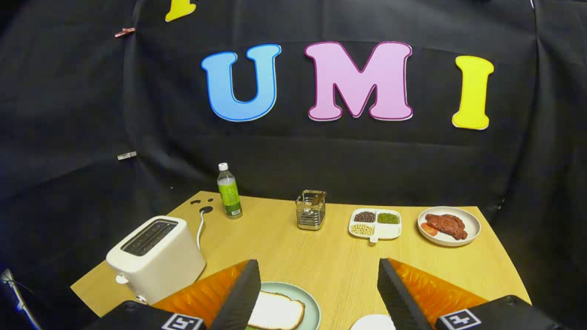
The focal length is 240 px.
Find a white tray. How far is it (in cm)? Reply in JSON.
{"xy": [385, 230], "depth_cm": 65.0}
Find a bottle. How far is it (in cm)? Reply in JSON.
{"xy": [226, 180], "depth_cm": 74.3}
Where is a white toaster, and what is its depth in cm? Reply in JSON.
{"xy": [157, 261], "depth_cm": 35.5}
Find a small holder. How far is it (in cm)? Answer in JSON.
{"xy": [312, 201], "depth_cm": 72.1}
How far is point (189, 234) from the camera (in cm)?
47.0
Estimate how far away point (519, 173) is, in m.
0.730
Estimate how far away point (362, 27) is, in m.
0.647
